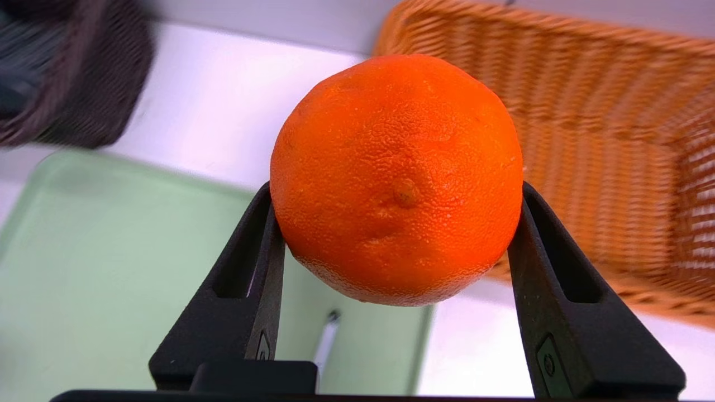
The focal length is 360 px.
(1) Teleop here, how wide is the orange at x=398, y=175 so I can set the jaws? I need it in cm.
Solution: approximately 6.5 cm
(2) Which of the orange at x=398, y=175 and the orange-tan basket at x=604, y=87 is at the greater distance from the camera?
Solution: the orange-tan basket
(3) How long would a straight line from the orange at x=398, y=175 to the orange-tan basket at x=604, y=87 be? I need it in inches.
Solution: approximately 11.4 in
